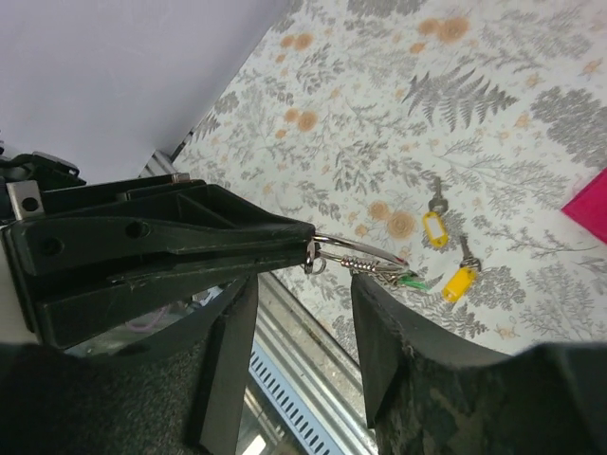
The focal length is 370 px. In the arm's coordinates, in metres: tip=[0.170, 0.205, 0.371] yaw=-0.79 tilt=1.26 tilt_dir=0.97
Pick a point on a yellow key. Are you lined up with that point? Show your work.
Yellow key: pixel (432, 223)
Going straight down, the gripper lands at: (454, 332)
Offset right in the image ≈ -0.011 m
Offset up in the image ≈ 0.140 m
Image right, in the arm's axes = (cos(yaw), sin(yaw)) = (cos(-0.79), sin(-0.79)) = (0.704, -0.710)
Image up, in the arm's axes = (-sin(yaw), cos(yaw)) = (0.710, 0.704)
Move = offset right × image right + offset up × image up = -0.011 × (0.704, -0.710) + 0.140 × (0.710, 0.704) = (0.092, 0.106) m
Target = tip + move = (0.170, 0.205) + (0.092, 0.106) = (0.262, 0.311) m
Length of the move = √(0.092² + 0.106²) = 0.140 m
Lined up (within 0.02 m)? 0.140 ≥ 0.02, so no
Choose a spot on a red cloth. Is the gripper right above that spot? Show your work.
Red cloth: pixel (586, 209)
Going straight down, the gripper lands at: (454, 332)
Offset right in the image ≈ 0.154 m
Offset up in the image ≈ 0.121 m
Image right, in the arm's axes = (cos(yaw), sin(yaw)) = (cos(-0.79), sin(-0.79)) = (0.704, -0.710)
Image up, in the arm's axes = (-sin(yaw), cos(yaw)) = (0.710, 0.704)
Move = offset right × image right + offset up × image up = 0.154 × (0.704, -0.710) + 0.121 × (0.710, 0.704) = (0.194, -0.024) m
Target = tip + move = (0.170, 0.205) + (0.194, -0.024) = (0.364, 0.181) m
Length of the move = √(0.194² + (-0.024)²) = 0.195 m
Lined up (within 0.02 m)? 0.195 ≥ 0.02, so no
